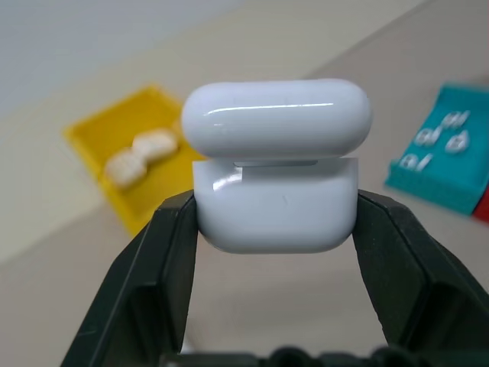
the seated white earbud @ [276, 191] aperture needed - 4.9 centimetres
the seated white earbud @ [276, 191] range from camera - 8.8 centimetres
